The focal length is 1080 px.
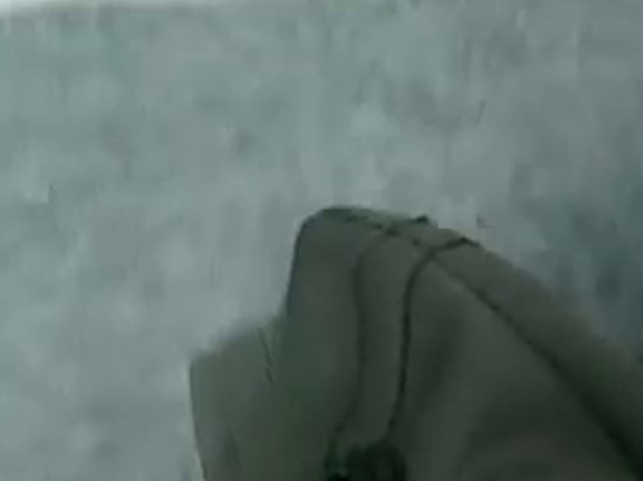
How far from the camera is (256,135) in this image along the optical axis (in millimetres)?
306

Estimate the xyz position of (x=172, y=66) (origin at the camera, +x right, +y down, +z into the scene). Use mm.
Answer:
(-41, -49, 320)

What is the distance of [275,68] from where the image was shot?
0.314 meters

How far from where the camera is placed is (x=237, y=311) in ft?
0.933

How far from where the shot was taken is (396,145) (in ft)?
0.978

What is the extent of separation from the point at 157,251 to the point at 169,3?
79 mm

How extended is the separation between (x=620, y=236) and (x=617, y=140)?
0.029m

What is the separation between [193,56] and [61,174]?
49 millimetres

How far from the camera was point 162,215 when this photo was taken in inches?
11.79

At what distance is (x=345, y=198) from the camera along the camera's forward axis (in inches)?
11.54

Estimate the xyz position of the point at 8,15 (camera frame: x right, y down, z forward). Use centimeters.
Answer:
(-8.9, -6.5, 33.7)

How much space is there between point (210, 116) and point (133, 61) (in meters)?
0.030

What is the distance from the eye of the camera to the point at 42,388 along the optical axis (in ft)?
0.931

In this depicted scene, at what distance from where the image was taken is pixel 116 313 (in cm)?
28.9

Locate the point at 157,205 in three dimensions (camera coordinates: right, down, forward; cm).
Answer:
(-4.3, -0.9, 30.1)

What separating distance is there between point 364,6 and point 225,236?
0.081m

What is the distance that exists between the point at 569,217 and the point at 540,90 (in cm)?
4.0

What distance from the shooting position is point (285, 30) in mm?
319
